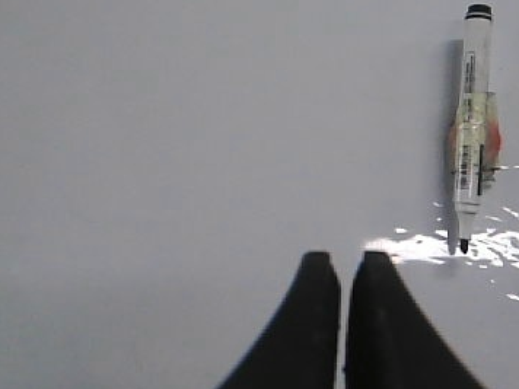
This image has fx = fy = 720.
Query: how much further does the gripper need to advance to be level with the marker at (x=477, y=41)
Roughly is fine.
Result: 29 centimetres
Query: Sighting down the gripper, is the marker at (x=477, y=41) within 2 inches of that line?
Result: no
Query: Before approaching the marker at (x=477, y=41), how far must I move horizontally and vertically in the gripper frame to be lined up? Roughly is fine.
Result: right: 8 centimetres, then down: 4 centimetres
